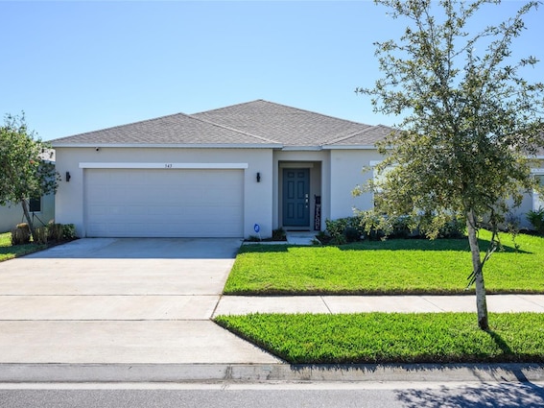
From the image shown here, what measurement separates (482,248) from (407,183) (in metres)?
8.00

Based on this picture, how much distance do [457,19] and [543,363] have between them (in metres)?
3.89

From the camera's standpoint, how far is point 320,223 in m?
15.1

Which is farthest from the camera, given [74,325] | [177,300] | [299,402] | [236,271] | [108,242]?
[108,242]

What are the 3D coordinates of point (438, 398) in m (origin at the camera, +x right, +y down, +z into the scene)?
(1.51, 1.76, 3.73)

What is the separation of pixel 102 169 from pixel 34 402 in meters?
11.3

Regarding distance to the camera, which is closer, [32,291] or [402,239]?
[32,291]

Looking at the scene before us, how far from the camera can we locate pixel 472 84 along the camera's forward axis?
15.3ft

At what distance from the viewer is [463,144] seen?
4433 mm

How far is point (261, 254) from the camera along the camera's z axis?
1034cm

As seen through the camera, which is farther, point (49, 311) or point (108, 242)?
point (108, 242)

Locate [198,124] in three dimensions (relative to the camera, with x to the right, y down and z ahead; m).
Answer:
(-2.74, -2.95, 15.29)

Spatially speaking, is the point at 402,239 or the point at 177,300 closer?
the point at 177,300

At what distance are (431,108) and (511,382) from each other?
9.76 feet

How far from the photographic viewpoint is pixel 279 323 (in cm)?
531

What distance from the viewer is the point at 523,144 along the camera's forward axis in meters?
4.69

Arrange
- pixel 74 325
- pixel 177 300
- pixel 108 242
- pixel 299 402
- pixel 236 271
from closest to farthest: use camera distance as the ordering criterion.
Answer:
pixel 299 402 → pixel 74 325 → pixel 177 300 → pixel 236 271 → pixel 108 242

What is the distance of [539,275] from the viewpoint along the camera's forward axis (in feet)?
26.8

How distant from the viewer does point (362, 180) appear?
13799 millimetres

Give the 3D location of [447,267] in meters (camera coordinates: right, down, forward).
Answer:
(3.75, 1.35, 8.84)

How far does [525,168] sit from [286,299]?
385 cm

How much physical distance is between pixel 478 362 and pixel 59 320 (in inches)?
207

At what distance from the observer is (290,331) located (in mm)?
4970
